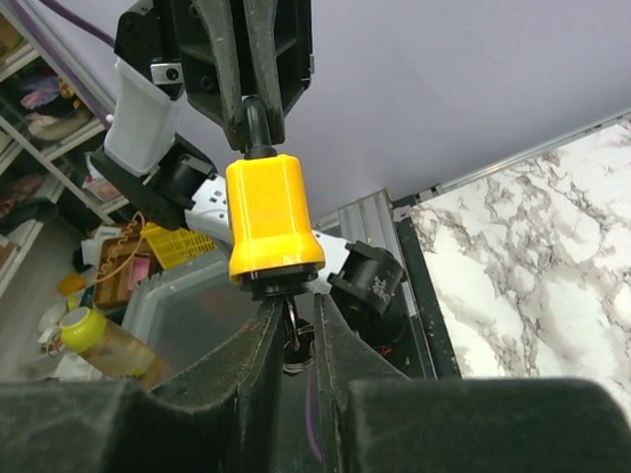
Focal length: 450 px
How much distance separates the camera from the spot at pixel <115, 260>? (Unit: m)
2.123 m

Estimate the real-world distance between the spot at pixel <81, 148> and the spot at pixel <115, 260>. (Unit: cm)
60.6 cm

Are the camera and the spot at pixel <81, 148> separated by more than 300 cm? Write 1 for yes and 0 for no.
0

